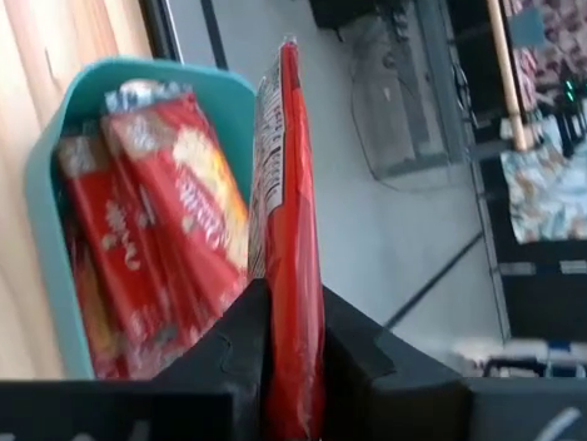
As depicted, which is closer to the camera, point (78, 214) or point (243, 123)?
point (78, 214)

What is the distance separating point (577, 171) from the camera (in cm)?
408.7

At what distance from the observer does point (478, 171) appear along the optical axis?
4732 mm

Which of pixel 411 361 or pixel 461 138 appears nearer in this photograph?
pixel 411 361

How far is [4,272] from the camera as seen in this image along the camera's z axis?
27.4cm

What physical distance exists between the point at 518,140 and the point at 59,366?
246.1 cm

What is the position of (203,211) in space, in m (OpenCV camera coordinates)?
(-0.064, -0.007, 0.283)

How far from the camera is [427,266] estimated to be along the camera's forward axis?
3349 mm

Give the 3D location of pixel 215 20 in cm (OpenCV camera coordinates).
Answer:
(-34.2, -87.2, 176.3)

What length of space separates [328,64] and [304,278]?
2.634 metres

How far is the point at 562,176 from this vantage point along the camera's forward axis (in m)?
4.159

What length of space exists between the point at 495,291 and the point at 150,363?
5007 mm

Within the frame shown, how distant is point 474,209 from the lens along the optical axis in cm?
455.0

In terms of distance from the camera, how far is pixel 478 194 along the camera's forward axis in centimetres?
474.7

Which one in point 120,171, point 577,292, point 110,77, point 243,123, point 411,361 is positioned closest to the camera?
point 411,361

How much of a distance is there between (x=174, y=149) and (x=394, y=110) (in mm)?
2778

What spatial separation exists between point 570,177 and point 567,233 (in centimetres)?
55.4

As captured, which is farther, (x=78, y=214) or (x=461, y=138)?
(x=461, y=138)

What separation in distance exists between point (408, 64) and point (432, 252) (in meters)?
1.531

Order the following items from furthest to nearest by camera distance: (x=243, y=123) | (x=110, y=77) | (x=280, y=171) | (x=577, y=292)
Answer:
(x=577, y=292) > (x=243, y=123) > (x=110, y=77) > (x=280, y=171)

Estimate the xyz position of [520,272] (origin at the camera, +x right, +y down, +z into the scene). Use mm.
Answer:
(2370, 550, 4541)

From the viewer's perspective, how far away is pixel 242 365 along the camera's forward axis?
62 mm

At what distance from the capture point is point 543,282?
4438mm
